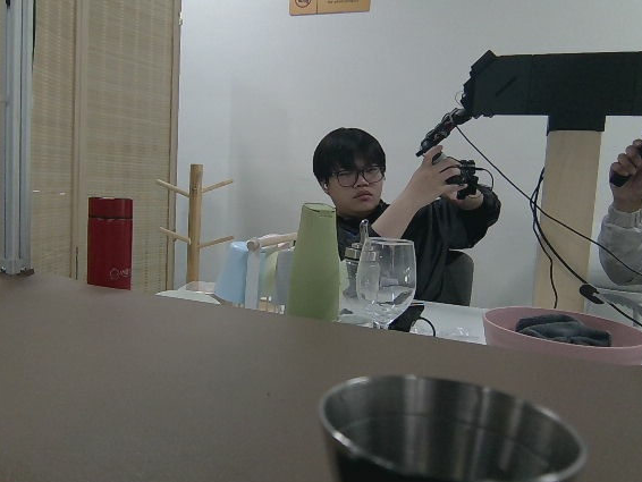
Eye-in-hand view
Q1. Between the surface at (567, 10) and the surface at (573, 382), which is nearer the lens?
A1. surface at (573, 382)

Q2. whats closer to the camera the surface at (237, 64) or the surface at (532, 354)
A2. surface at (532, 354)

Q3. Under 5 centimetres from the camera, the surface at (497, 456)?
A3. No

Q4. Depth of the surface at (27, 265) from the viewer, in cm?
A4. 75.3

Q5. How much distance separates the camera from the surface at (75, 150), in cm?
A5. 154.3

